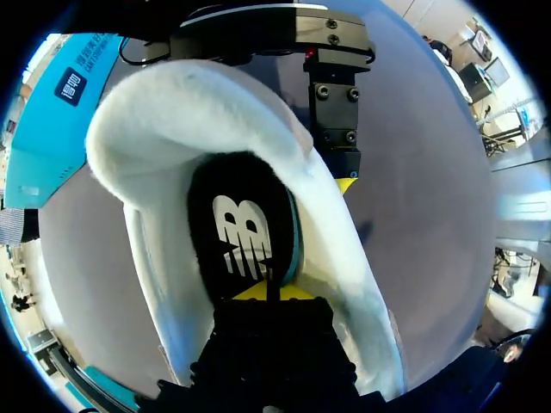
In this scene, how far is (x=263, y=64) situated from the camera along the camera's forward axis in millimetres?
140

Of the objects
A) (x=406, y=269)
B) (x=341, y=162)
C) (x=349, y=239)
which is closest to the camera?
(x=349, y=239)

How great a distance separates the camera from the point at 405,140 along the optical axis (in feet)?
0.453

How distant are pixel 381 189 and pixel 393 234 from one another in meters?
0.041

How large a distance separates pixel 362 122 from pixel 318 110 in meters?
0.103

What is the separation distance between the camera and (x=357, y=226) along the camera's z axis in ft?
0.447

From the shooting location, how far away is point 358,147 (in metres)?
0.138

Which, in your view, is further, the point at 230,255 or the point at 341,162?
the point at 230,255

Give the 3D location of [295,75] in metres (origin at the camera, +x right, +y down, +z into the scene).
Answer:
(0.021, -0.131, 0.140)

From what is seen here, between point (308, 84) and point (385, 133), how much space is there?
3.39 inches

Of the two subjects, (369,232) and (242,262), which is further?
(369,232)

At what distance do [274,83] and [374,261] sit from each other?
184 millimetres

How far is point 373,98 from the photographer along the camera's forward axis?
0.457 ft

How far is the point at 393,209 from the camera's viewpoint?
0.448 feet

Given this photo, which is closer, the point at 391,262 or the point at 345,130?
the point at 345,130

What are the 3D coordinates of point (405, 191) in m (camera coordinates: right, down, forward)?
(0.123, -0.018, 0.137)

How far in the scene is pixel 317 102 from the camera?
6.4cm

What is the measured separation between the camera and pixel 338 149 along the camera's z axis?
0.073 metres

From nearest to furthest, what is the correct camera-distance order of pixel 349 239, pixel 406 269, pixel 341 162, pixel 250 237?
pixel 349 239 → pixel 341 162 → pixel 250 237 → pixel 406 269

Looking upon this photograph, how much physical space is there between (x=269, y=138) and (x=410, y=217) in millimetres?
162

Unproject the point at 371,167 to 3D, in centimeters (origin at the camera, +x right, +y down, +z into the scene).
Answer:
(8.4, -3.7, 13.7)

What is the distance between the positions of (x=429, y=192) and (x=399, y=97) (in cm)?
11.1

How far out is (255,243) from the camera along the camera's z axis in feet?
0.329
